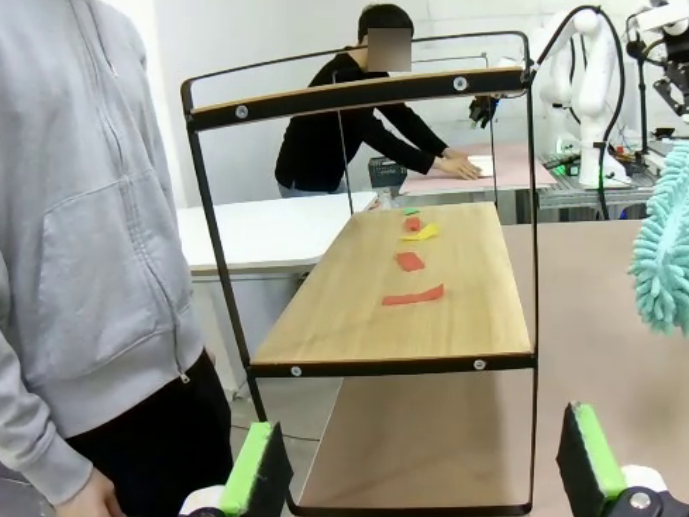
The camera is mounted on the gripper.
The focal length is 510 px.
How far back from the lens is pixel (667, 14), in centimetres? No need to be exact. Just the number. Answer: 51
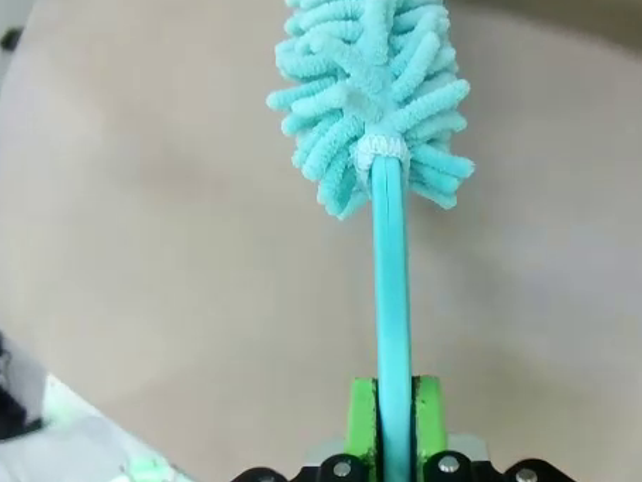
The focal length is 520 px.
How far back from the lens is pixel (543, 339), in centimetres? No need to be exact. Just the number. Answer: 29
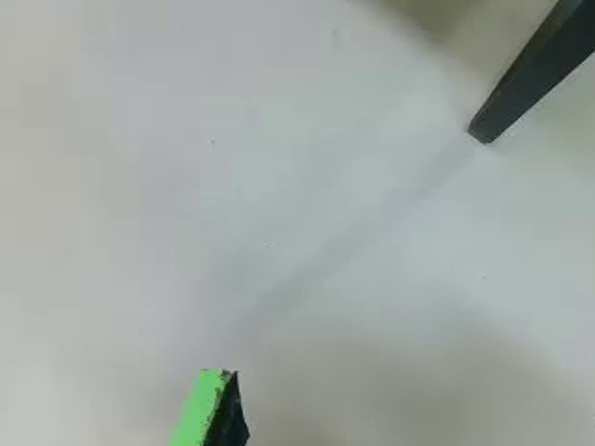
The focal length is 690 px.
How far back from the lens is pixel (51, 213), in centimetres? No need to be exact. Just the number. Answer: 26
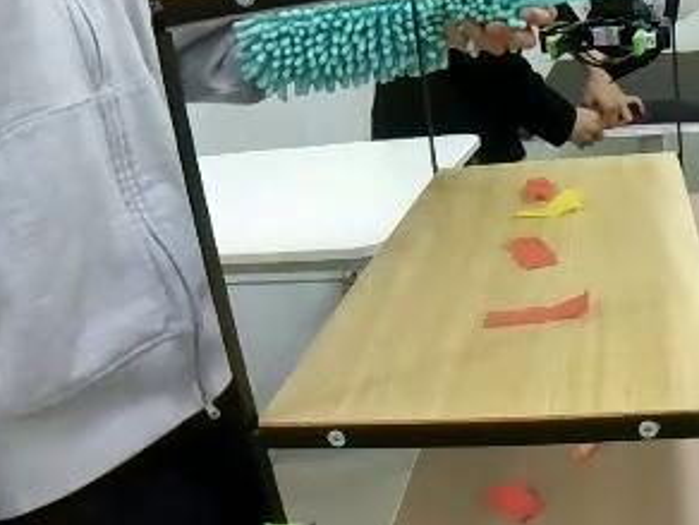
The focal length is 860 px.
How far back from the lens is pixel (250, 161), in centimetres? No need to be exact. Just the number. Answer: 169
